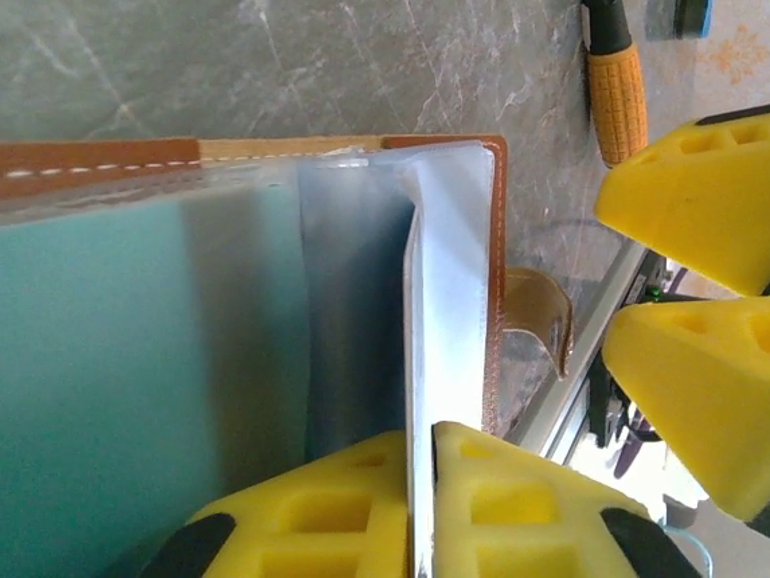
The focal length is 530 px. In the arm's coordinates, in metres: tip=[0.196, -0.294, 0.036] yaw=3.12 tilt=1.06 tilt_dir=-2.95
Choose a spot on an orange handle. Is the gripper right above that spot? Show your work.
Orange handle: at (620, 110)
Where the gripper would land: (345, 423)
Error right in the picture ~ 0.172 m
Error up in the picture ~ 0.058 m
Picture right, in the arm's axes = (cos(yaw), sin(yaw)) = (cos(3.12), sin(3.12)) = (-1.000, 0.022)
Picture up, in the arm's axes = (-sin(yaw), cos(yaw)) = (-0.022, -1.000)
Move = error right * picture right + error up * picture up = 0.172 * (-1.000, 0.022) + 0.058 * (-0.022, -1.000) = (-0.173, -0.054) m
Target = tip + move = (0.196, -0.294) + (-0.173, -0.054) = (0.023, -0.348) m
Distance to move = sqrt((-0.173)**2 + (-0.054)**2) = 0.181 m
Lined up (within 0.02 m)? 0.181 >= 0.02, so no
